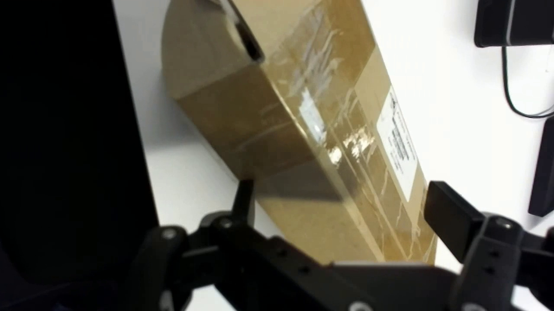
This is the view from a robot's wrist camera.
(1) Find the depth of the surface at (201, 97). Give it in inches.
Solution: The depth is 5in.
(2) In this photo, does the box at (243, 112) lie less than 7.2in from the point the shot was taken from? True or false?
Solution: true
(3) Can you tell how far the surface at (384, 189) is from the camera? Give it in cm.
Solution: Depth: 21cm.
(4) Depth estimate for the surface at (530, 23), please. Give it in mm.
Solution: About 299mm from the camera.
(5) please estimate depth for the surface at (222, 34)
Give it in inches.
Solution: Roughly 5in from the viewpoint.
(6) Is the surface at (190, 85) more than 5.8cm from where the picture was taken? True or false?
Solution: true
